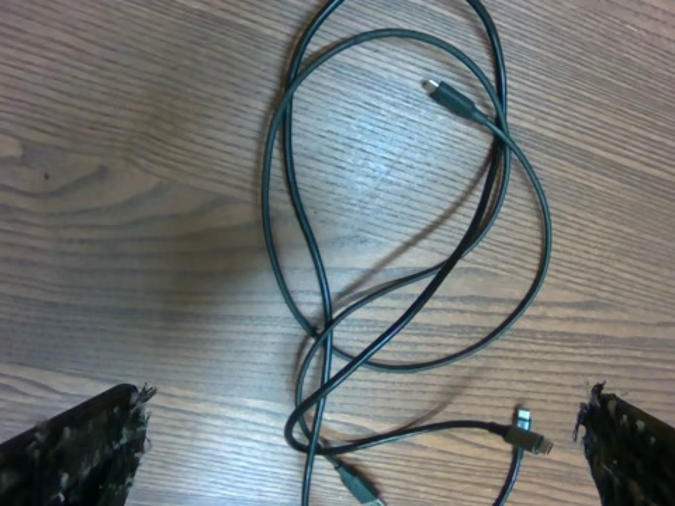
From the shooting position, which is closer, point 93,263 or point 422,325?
point 93,263

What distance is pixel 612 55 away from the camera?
27.0cm

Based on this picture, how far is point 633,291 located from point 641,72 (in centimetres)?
15.0

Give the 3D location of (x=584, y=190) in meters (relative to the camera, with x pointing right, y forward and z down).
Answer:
(0.163, 0.289, -0.041)

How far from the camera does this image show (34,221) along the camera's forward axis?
25.0cm

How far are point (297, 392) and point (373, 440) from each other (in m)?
0.066

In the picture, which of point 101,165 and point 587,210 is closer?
point 101,165

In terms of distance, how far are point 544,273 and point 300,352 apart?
0.557 feet

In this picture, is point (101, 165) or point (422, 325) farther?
point (422, 325)

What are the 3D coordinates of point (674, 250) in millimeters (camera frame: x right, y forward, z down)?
(243, 311, -1)

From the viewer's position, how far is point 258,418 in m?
0.295

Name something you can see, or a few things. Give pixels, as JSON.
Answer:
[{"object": "silvery plug", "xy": [526, 430]}]

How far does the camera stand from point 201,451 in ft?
0.969

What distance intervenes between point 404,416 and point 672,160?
0.254 m

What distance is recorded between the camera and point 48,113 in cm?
23.9

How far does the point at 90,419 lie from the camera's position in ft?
0.266

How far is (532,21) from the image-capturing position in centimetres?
25.9

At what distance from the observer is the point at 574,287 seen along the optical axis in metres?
0.306
